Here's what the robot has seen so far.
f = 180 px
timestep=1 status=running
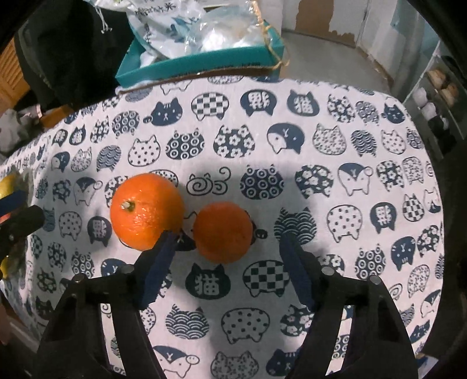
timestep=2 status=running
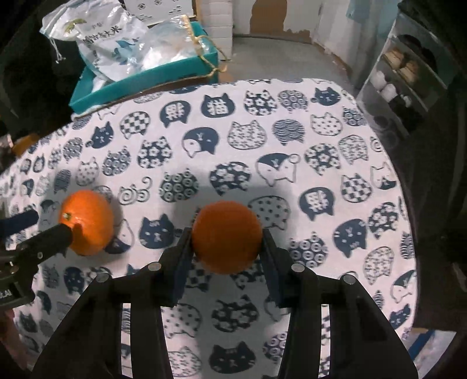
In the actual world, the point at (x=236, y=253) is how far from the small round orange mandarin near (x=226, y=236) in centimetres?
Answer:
1.1cm
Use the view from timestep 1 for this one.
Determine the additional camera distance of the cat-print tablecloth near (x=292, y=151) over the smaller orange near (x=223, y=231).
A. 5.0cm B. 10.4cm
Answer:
A.
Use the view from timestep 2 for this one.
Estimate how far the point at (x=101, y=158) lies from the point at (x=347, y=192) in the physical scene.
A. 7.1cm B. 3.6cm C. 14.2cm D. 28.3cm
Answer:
D.
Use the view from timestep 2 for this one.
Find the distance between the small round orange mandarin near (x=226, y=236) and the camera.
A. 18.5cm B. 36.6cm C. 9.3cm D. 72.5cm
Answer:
C.
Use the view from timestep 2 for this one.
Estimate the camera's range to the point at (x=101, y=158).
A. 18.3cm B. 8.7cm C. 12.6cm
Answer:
A.
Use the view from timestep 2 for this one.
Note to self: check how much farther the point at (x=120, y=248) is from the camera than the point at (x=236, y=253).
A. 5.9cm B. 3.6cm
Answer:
A.
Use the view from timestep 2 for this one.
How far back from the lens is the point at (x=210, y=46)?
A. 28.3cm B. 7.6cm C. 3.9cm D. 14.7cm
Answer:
A.
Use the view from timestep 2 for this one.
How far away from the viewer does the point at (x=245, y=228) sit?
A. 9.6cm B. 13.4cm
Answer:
A.
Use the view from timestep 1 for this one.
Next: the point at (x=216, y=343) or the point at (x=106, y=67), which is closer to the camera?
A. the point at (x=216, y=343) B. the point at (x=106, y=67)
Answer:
A.
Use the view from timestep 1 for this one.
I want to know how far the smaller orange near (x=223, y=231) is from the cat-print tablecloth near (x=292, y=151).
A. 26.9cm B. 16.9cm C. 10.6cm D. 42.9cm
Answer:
C.
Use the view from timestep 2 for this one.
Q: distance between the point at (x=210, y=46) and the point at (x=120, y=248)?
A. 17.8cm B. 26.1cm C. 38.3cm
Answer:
C.
